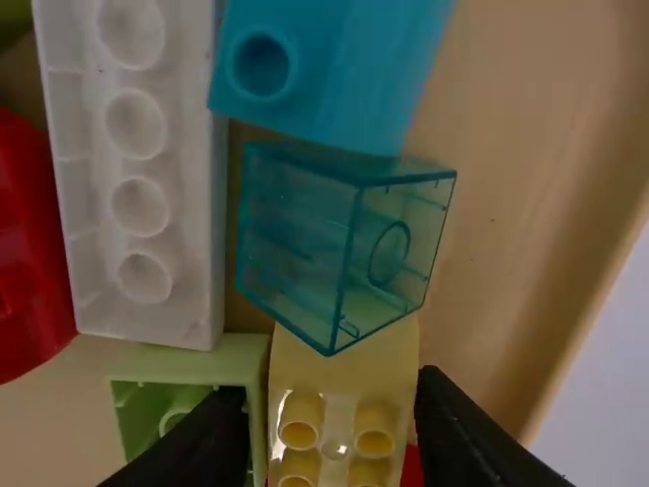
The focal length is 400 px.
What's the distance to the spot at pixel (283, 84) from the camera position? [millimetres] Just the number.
54
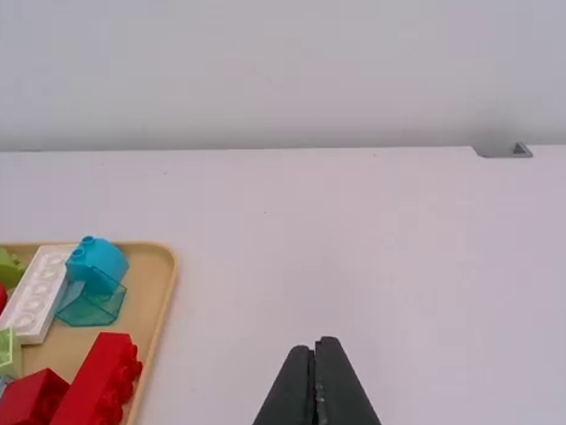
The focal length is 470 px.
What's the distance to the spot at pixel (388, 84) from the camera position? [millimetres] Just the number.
546
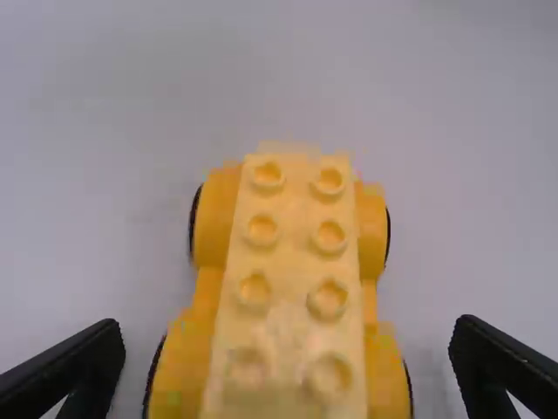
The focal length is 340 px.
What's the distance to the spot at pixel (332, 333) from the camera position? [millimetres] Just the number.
74
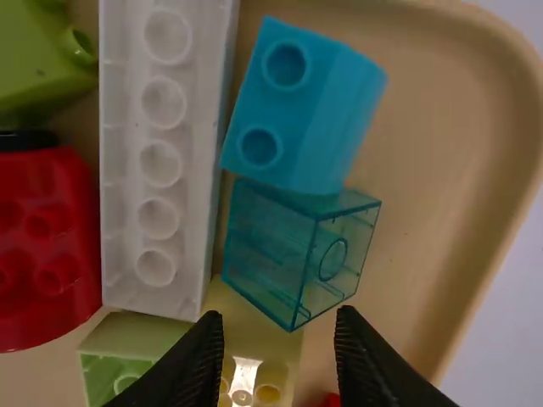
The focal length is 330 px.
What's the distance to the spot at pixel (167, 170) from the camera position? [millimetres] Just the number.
88
